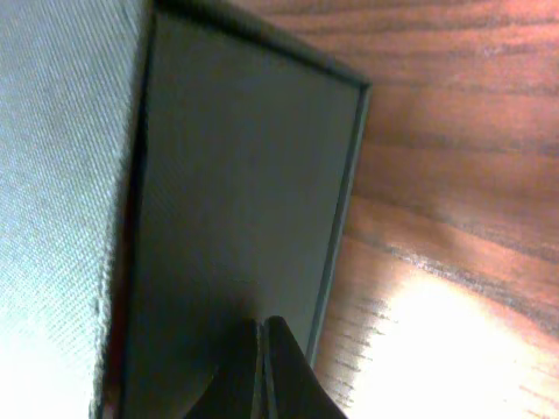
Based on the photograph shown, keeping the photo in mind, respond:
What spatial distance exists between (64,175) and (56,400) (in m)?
0.04

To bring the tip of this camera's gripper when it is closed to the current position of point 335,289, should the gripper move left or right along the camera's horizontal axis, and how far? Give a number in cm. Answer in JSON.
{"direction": "right", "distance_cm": 2.5}

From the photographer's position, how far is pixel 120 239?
60 mm

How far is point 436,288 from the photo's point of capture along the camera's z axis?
0.11 metres

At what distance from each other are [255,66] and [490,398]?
108mm

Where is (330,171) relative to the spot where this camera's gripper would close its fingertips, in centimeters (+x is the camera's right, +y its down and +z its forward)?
(2.0, -4.5, 1.5)

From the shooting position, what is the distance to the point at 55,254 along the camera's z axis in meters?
0.07

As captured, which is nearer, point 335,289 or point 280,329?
point 280,329

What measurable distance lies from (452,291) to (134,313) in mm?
88

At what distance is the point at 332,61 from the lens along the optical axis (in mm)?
97

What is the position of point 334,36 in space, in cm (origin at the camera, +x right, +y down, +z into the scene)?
(1.8, -5.5, 12.1)

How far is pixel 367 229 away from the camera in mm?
122

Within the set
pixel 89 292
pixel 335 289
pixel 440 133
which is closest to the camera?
pixel 89 292

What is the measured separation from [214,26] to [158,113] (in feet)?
0.06

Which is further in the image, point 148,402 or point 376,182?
point 376,182

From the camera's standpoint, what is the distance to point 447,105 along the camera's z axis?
0.11 m

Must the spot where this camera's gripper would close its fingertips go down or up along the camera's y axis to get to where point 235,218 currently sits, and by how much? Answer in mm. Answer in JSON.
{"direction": "up", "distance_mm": 33}

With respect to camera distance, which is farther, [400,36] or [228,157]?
[400,36]

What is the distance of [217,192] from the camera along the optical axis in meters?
0.07

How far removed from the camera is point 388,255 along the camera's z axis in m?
0.12

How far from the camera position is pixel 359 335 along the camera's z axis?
12.8 centimetres

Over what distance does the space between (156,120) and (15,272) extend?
4.7 centimetres

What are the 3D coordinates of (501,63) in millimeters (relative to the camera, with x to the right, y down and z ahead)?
(56, -37, 99)

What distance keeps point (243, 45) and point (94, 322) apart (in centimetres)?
5.6

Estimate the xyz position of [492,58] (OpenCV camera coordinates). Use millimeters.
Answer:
(55, -39, 100)

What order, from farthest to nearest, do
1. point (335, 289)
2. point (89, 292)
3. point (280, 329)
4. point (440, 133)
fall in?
point (335, 289) → point (440, 133) → point (280, 329) → point (89, 292)

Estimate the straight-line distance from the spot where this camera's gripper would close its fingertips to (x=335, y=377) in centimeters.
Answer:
5.3
